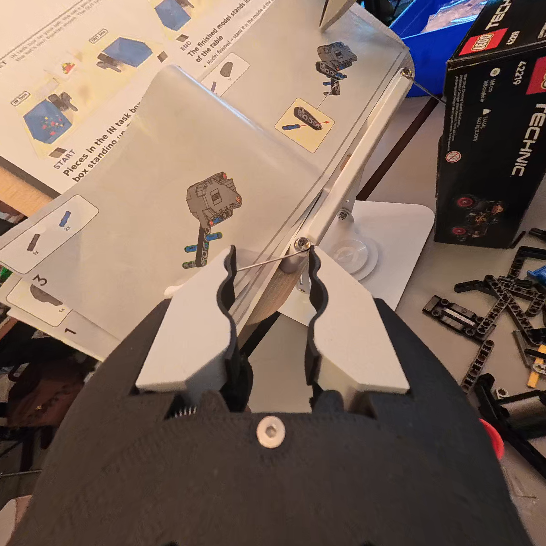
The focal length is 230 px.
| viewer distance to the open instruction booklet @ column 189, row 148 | 5.8 in |
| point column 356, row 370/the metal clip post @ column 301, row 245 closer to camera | point column 356, row 370 |
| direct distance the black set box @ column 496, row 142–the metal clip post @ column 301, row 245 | 6.9 in |
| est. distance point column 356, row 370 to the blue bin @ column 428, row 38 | 21.9 in |
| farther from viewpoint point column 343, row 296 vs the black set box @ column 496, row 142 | the black set box @ column 496, row 142 |
